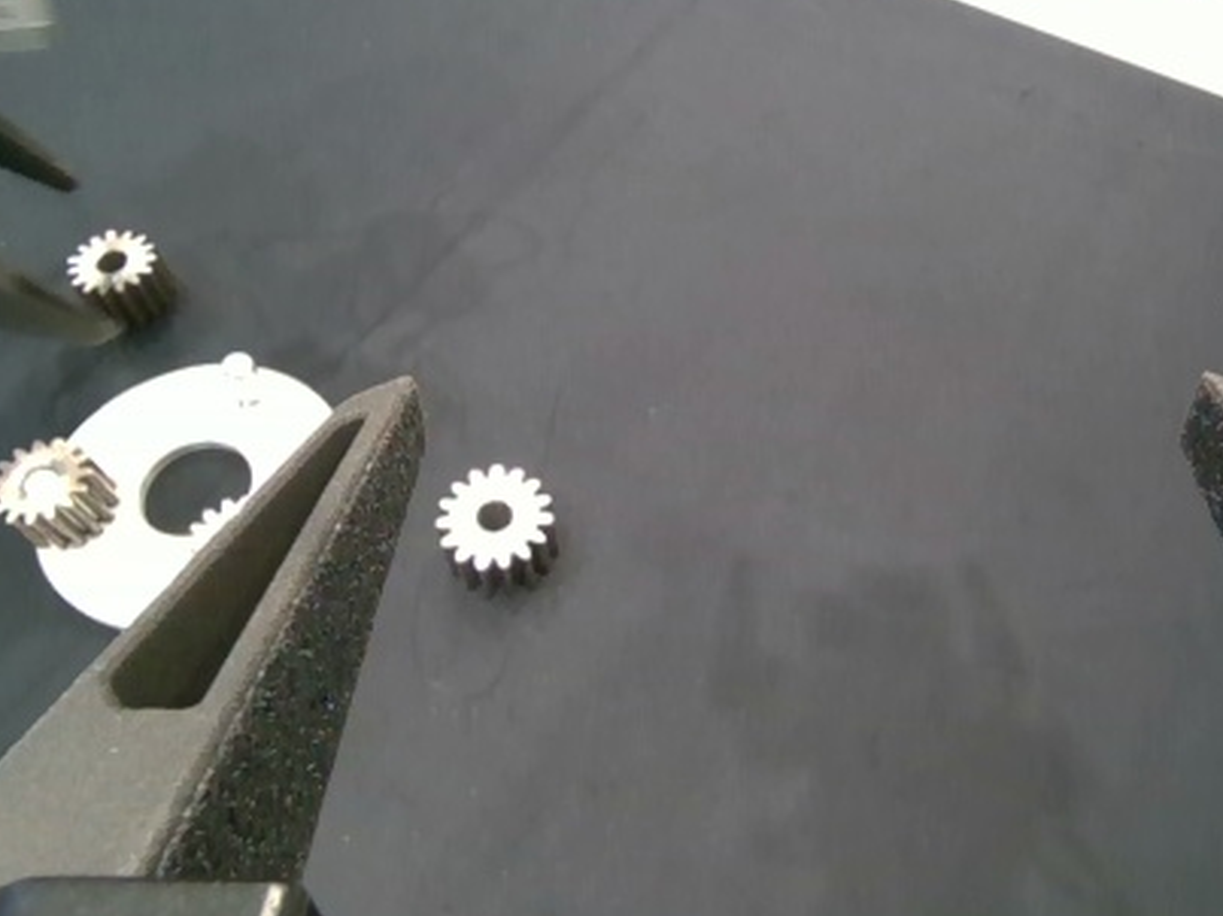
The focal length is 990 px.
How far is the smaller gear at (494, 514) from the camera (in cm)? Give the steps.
Actual span ≈ 5.2 cm
Endpoints: (489, 469), (504, 583)
Span in pixels = √((504 − 489)² + (583 − 469)²) = 115 px
Distance = focal length × actual span / span in pixels = 990 × 5.2 / 115 = 44.8 cm
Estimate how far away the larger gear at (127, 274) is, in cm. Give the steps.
Actual span ≈ 3.8 cm
Endpoints: (97, 305), (153, 249)
Span in pixels = √((153 − 97)² + (305 − 249)²) = 79 px
Distance = focal length × actual span / span in pixels = 990 × 3.8 / 79 = 47.6 cm
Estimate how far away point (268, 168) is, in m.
0.572
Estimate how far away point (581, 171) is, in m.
0.585
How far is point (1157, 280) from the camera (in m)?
0.566
